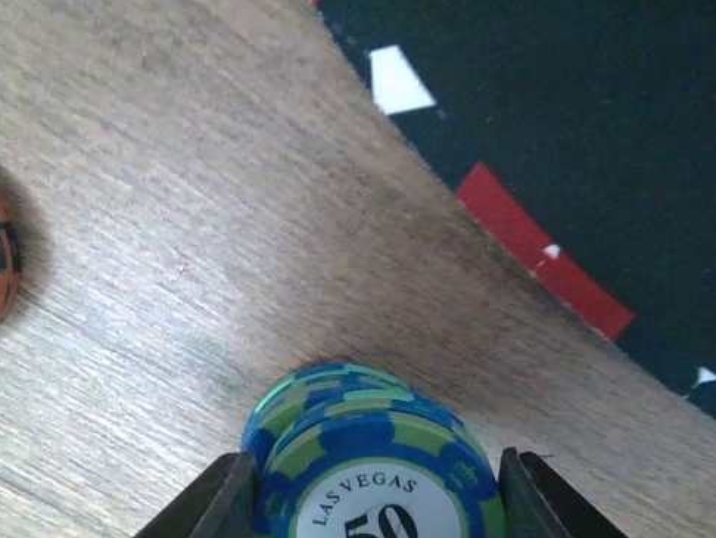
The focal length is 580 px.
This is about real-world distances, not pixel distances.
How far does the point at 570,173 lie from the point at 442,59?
3.2cm

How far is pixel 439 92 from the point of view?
0.11 meters

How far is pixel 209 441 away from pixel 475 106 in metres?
0.09

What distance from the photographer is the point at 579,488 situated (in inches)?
4.82

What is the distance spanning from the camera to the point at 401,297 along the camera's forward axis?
11.6 centimetres

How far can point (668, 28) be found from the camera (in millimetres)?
104

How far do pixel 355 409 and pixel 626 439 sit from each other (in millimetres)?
69

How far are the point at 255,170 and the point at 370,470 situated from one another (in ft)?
0.20

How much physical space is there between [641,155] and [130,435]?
118 millimetres

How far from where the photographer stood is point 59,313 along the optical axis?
118mm

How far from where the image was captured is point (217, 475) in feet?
0.26

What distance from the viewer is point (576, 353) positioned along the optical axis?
0.12 m

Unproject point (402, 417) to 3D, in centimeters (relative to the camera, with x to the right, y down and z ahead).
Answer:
(0.7, 2.2, 8.3)

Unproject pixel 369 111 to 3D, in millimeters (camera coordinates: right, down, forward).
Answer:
(2, -30, 110)

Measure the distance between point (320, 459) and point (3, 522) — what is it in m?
0.09

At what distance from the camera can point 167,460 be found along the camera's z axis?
12.3cm

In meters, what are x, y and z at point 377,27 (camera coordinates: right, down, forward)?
(0.004, -0.044, 0.105)

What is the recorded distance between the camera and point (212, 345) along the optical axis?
11.8 centimetres
